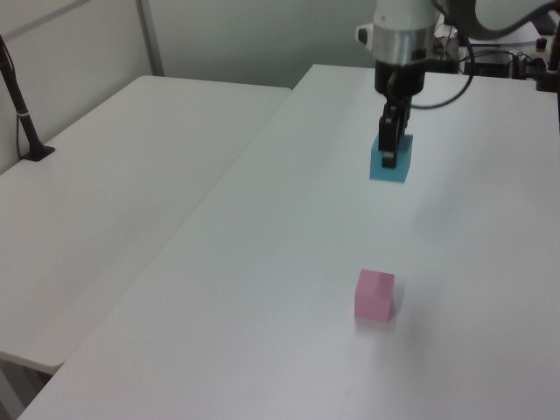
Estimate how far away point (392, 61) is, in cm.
79.0
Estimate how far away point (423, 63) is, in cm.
80.0
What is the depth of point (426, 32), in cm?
75.3
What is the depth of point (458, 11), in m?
0.66
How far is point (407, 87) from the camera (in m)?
0.80
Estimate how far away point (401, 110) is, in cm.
83.5
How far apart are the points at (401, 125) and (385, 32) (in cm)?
15.1
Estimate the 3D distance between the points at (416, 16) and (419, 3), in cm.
1.7
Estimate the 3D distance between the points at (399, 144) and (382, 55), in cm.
19.6
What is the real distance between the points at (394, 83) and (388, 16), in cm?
9.9
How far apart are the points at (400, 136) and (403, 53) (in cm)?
18.6
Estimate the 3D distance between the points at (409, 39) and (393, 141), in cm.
15.4
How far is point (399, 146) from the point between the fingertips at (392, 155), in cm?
3.1
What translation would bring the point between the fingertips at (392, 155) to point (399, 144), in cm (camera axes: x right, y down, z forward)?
1.6, -2.0, 1.7
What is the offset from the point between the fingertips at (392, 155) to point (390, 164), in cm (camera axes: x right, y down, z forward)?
-0.9, 1.9, -2.8
